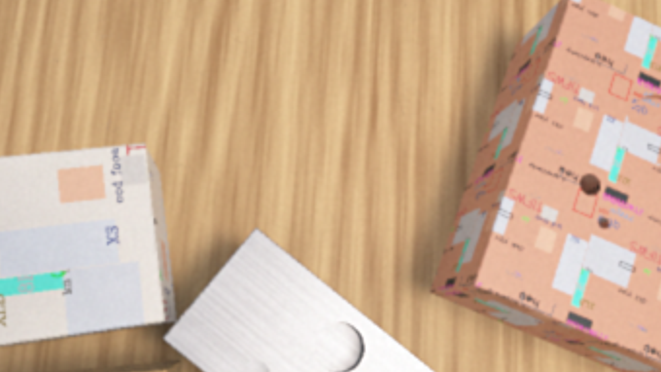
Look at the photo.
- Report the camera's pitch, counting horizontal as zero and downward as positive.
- 73 degrees
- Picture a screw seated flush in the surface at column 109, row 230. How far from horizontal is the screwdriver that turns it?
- 90 degrees
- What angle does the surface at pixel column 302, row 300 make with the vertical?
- 90 degrees
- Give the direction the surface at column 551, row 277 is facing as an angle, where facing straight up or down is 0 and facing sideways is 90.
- 0 degrees
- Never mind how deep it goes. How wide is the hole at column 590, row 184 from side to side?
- 10 mm
